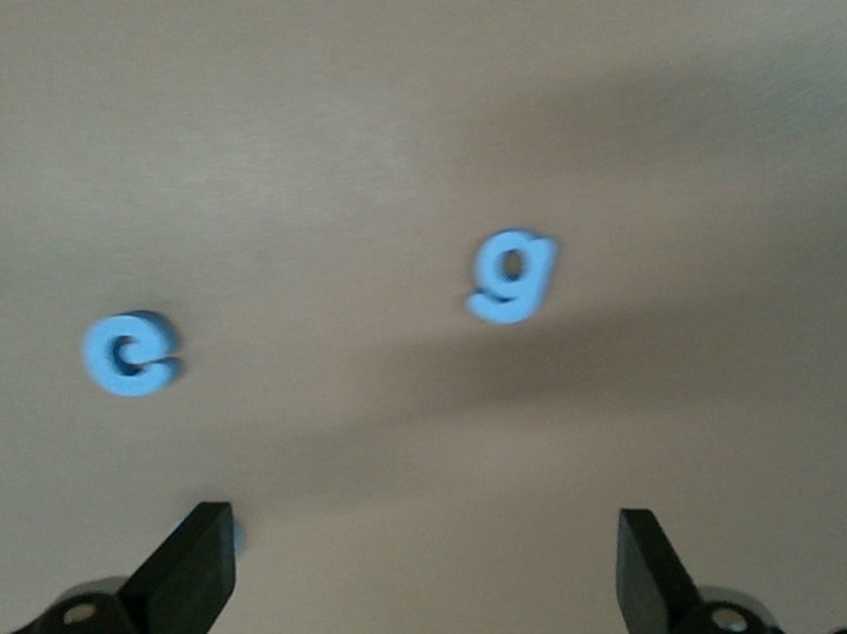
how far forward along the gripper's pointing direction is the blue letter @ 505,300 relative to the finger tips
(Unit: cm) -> The blue letter @ 505,300: 7.2 cm.
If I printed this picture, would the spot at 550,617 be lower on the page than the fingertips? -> Yes.
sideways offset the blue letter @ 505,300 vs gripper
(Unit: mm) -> 24 mm to the right, roughly.
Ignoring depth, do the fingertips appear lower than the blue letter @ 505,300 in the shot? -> Yes.
